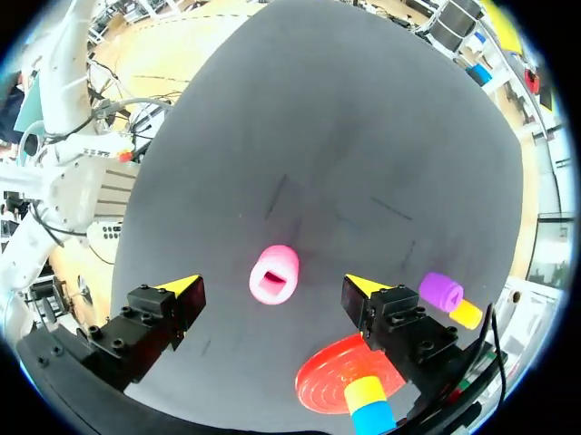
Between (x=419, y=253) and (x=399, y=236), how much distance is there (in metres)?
0.036

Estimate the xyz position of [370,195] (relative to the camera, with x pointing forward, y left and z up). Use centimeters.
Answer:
(17.4, -8.9, 1.7)

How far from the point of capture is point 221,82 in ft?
0.628

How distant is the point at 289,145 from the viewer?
183 mm

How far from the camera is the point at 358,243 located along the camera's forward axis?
17.5 centimetres

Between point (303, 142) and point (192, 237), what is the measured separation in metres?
0.154

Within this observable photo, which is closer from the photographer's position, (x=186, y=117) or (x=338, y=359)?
(x=338, y=359)

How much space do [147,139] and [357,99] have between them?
0.741m

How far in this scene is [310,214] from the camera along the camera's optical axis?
0.591ft

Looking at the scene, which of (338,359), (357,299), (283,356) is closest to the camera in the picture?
(357,299)

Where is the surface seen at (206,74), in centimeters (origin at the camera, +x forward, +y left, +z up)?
(19.4, 9.8, 18.3)

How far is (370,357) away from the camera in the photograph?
153mm

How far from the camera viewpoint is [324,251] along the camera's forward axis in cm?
17.8

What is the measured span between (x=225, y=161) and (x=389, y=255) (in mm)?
196

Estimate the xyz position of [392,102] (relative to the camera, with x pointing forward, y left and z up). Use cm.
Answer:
(17.0, -13.2, 12.9)

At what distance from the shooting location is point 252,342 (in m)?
0.185

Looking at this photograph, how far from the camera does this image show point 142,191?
0.200 meters

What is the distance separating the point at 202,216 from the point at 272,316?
0.428 feet

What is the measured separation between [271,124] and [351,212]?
0.393 feet

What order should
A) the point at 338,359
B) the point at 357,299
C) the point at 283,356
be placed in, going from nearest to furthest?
the point at 357,299
the point at 338,359
the point at 283,356

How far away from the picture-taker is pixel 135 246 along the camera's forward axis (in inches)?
7.95

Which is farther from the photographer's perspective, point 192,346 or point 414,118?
point 192,346

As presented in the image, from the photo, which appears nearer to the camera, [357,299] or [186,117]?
[357,299]
